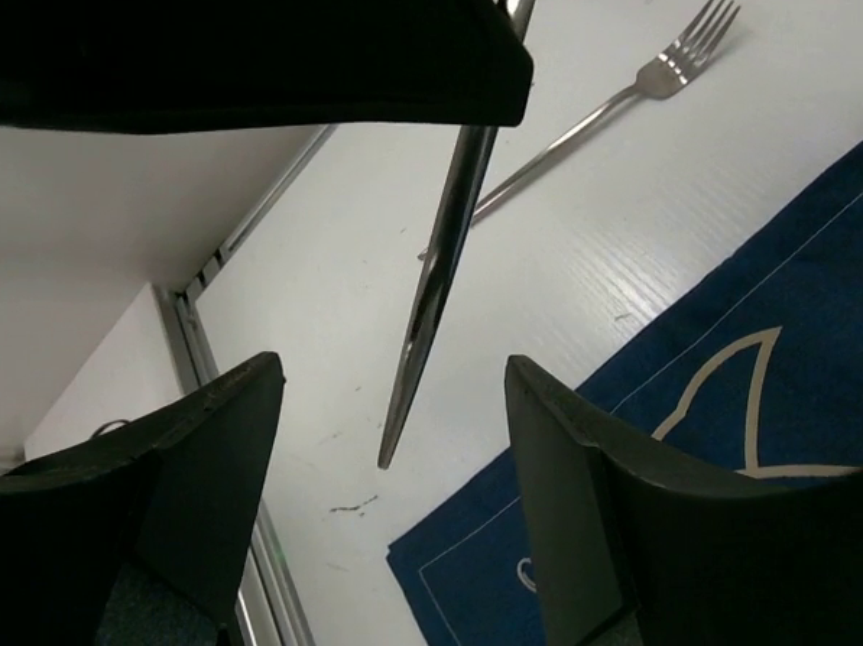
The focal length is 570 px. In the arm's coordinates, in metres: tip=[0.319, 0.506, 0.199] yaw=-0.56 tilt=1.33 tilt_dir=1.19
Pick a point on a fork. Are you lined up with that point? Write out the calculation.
Fork: pixel (681, 61)
Going straight down, the gripper lands at: (610, 444)
Error right in the picture ≈ 0.069 m
Error up in the picture ≈ 0.198 m
Picture right, in the arm's axes = (cos(yaw), sin(yaw)) = (cos(-0.56), sin(-0.56)) = (0.847, -0.531)
Picture up, in the arm's axes = (-sin(yaw), cos(yaw)) = (0.531, 0.847)
Move = error right × picture right + error up × picture up = 0.069 × (0.847, -0.531) + 0.198 × (0.531, 0.847) = (0.164, 0.131) m
Goal = tip + move = (0.319, 0.506) + (0.164, 0.131) = (0.483, 0.637) m
Length of the move = √(0.164² + 0.131²) = 0.210 m
Lined up (within 0.02 m)? 0.210 ≥ 0.02, so no
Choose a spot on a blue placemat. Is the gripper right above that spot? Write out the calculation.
Blue placemat: pixel (745, 375)
Going straight down, the gripper lands at: (610, 444)
Error right in the picture ≈ 0.065 m
Error up in the picture ≈ 0.025 m
Picture right, in the arm's axes = (cos(yaw), sin(yaw)) = (cos(-0.56), sin(-0.56)) = (0.847, -0.531)
Picture up, in the arm's axes = (-sin(yaw), cos(yaw)) = (0.531, 0.847)
Move = error right × picture right + error up × picture up = 0.065 × (0.847, -0.531) + 0.025 × (0.531, 0.847) = (0.068, -0.013) m
Goal = tip + move = (0.319, 0.506) + (0.068, -0.013) = (0.387, 0.493) m
Length of the move = √(0.068² + (-0.013)²) = 0.069 m
Lined up (within 0.02 m)? 0.069 ≥ 0.02, so no
